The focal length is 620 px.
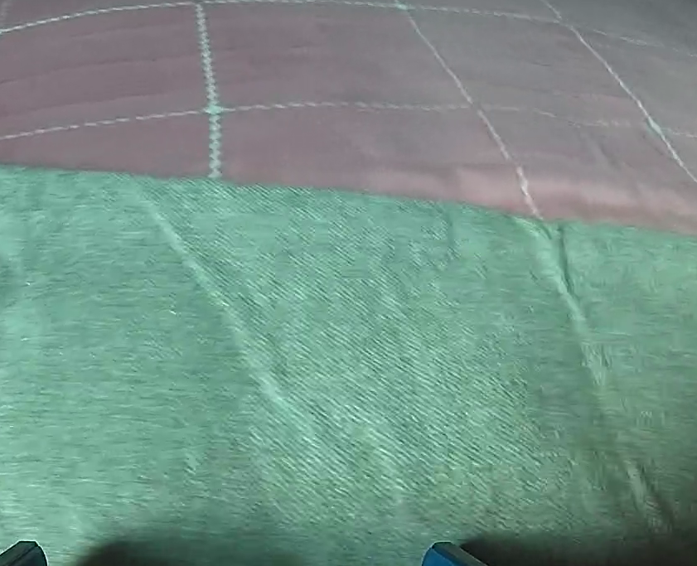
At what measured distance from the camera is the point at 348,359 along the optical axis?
0.645 feet

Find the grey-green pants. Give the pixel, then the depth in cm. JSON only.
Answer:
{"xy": [202, 376], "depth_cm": 18.6}

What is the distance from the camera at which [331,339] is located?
0.661 ft

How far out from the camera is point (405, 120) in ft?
1.06

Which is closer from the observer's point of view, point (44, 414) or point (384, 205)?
point (44, 414)

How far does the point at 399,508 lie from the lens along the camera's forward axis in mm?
163

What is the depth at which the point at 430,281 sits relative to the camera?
0.22m

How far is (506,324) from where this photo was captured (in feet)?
0.69

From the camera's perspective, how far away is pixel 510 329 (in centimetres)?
20.8

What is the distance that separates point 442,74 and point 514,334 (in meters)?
0.22

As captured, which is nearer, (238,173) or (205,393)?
(205,393)

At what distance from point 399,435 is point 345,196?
0.11 metres

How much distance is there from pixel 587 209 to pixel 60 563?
0.27m

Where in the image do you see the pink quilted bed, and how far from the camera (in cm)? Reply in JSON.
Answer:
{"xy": [202, 52], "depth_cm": 36.3}

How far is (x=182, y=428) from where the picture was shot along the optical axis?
0.17 metres

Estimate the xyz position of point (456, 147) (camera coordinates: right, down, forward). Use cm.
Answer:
(5.6, -7.0, 31.0)

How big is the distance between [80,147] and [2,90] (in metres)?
0.10

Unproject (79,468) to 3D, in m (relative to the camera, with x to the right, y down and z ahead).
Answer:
(-0.077, 0.052, 0.158)

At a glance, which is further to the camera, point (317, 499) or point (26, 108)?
point (26, 108)
